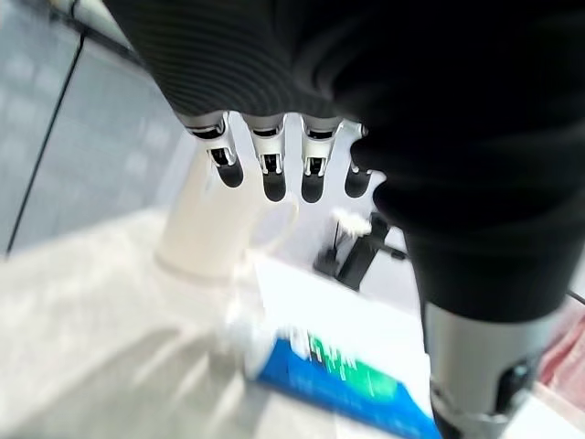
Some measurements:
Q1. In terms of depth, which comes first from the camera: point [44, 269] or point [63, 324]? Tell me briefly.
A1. Point [63, 324], by the look of it.

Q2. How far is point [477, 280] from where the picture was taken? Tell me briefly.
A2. 0.07m or so.

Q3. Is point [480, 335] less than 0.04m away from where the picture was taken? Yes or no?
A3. No

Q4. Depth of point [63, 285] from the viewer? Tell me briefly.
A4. 0.17m, roughly.

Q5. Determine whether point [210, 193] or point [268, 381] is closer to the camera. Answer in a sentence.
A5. It looks like point [268, 381] is nearer.

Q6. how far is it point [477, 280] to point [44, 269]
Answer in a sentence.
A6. I get 0.22m.

